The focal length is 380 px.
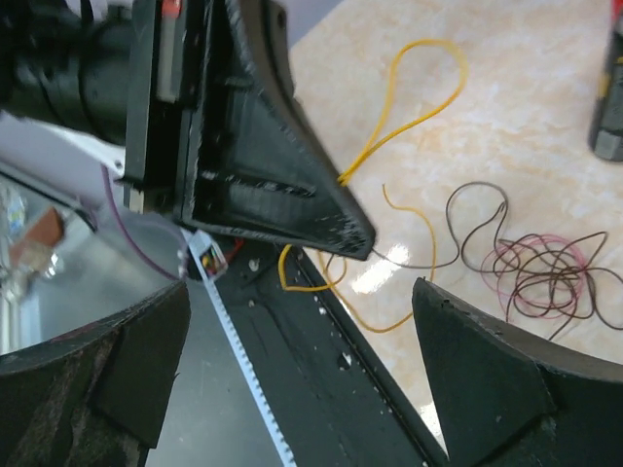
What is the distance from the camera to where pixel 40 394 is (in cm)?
6.4

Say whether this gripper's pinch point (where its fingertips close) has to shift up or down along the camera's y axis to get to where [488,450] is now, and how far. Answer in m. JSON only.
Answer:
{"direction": "down", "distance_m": 0.030}

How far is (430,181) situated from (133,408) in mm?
418

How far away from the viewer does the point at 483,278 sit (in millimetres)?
384

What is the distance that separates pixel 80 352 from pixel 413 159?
453 millimetres

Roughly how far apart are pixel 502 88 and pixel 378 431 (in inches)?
16.40

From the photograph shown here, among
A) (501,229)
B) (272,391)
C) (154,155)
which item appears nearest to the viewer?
(154,155)

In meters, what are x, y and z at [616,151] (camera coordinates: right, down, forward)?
(0.284, -0.079, 0.350)

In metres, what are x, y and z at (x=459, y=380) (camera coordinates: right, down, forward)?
(0.041, 0.040, 0.105)

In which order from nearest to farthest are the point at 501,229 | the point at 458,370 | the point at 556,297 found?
the point at 458,370
the point at 556,297
the point at 501,229

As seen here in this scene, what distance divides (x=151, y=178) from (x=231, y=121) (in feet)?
0.133

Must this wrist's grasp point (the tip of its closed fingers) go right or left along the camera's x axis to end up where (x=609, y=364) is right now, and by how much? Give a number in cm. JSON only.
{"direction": "right", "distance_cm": 6.4}

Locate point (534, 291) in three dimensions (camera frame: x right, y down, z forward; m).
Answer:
(0.211, 0.052, 0.358)

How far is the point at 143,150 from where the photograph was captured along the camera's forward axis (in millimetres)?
147

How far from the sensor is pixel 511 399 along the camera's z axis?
0.259ft

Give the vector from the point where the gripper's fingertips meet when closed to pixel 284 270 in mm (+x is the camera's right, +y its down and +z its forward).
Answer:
(-31, 24, 348)

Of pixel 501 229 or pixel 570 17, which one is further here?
pixel 570 17

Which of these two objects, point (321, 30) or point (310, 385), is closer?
point (310, 385)

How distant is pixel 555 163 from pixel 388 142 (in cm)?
19.5

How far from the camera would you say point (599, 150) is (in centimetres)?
36.5

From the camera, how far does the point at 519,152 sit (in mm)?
418

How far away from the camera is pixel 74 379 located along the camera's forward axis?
0.240 feet

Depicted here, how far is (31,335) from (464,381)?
831 mm

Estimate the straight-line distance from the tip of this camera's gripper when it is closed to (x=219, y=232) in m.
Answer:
0.047

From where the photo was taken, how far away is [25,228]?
0.850 meters

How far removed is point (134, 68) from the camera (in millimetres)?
140
